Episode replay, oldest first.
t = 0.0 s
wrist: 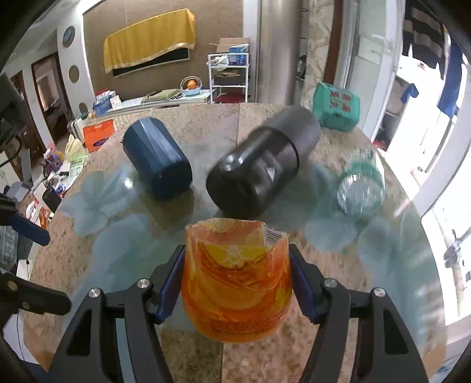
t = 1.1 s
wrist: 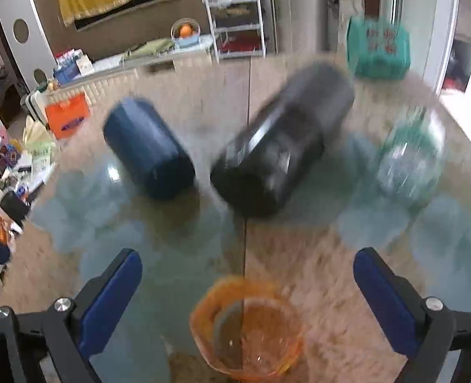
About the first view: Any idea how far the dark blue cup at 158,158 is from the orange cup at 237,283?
177 mm
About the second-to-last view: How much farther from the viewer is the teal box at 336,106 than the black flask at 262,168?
134 mm
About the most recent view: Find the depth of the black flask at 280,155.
189 mm
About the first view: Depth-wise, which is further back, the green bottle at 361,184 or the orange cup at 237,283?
the green bottle
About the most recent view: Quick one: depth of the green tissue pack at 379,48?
294 mm
